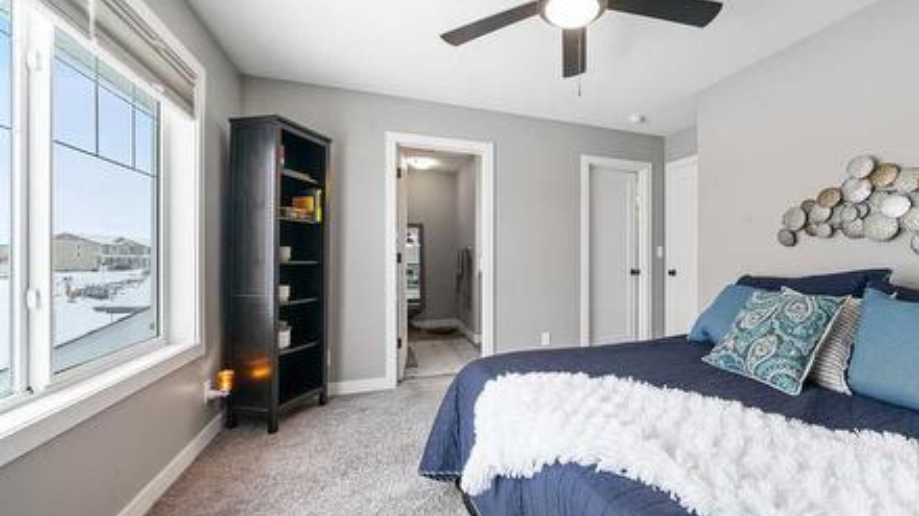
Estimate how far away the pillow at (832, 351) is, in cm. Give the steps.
Edge pixels: (847, 297), (836, 392)
Physical span ≈ 34.6 cm
Span in pixels = √((847 − 836)² + (392 − 297)²) = 96 px
Focal length ≈ 410 px
Depth = focal length × physical span / span in pixels = 410 × 34.6 / 96 = 147.8 cm
